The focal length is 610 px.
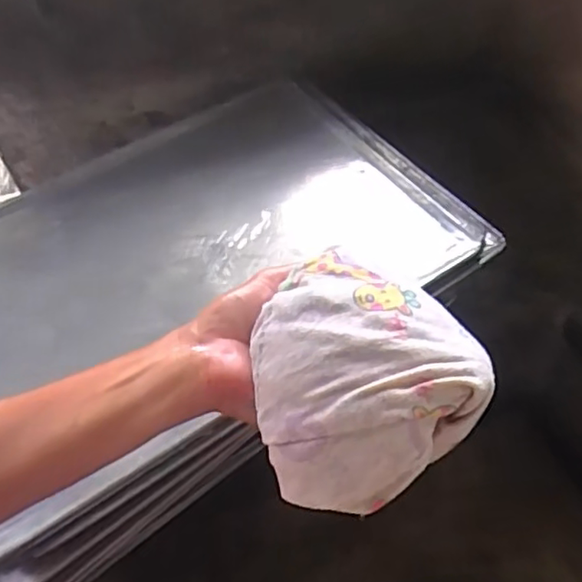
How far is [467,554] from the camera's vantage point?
0.741 m

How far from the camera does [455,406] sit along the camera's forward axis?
10.01 inches

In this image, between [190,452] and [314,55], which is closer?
[190,452]

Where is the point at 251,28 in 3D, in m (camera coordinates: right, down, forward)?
(-0.049, -0.321, 0.713)

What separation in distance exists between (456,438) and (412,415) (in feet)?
0.105

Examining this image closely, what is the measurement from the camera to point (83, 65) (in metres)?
0.694

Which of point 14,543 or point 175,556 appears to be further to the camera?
point 175,556

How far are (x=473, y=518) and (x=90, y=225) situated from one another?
55.9 centimetres

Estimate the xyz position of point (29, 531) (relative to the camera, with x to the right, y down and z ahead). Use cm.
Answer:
(-17.8, 16.2, 44.3)

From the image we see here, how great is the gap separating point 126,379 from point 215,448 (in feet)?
0.581

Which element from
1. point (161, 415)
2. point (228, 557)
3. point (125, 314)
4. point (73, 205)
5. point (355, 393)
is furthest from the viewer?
point (228, 557)

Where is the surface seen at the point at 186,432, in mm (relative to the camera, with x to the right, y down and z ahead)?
(-76, 102, 465)

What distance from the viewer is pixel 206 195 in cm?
64.0

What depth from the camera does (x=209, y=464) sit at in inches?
19.04

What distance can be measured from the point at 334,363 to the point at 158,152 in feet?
1.596

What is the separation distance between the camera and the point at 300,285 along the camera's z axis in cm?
28.9

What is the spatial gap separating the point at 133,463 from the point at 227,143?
1.203 ft

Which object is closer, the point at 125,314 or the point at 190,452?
the point at 190,452

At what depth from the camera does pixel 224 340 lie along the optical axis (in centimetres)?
32.0

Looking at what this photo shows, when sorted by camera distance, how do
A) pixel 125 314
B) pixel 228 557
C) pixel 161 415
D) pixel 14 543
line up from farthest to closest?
pixel 228 557, pixel 125 314, pixel 14 543, pixel 161 415

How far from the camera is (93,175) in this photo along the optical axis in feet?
2.148

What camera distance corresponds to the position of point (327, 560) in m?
0.747

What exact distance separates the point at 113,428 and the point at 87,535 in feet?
0.589
